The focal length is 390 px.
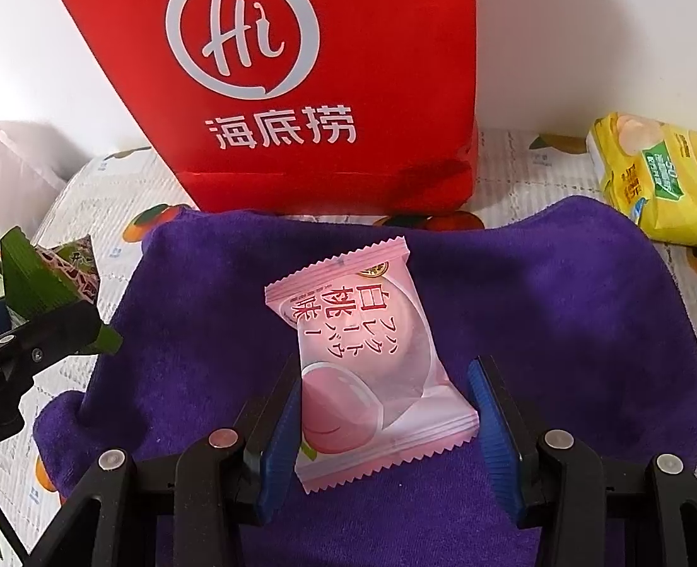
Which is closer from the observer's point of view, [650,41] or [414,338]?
[414,338]

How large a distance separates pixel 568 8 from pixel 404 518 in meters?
0.340

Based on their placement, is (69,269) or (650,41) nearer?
(69,269)

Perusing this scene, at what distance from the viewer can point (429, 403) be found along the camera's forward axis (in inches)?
4.11

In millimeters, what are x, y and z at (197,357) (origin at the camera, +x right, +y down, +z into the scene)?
(-100, 49, 239)

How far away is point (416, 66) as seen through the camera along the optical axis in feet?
0.525

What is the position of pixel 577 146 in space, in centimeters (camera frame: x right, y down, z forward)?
(19.6, -11.8, 27.8)

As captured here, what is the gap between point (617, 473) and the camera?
0.060 metres

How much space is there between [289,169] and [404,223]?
0.287 ft

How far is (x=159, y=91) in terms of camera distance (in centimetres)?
19.6

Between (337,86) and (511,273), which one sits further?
(511,273)

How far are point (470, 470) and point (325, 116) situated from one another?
0.200m

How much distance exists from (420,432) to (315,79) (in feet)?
0.542

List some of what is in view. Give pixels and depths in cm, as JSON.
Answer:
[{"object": "stiff red paper bag", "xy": [308, 38], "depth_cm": 15.4}, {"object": "flat pink peach-flavoured packet", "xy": [371, 366], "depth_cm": 11.4}, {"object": "puffy yellow crisp bag", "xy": [680, 189], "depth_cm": 18.1}]

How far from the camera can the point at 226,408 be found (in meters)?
0.219

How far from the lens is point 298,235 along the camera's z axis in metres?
0.239

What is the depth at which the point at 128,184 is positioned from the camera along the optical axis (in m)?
0.374

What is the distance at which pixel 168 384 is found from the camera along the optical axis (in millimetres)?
233
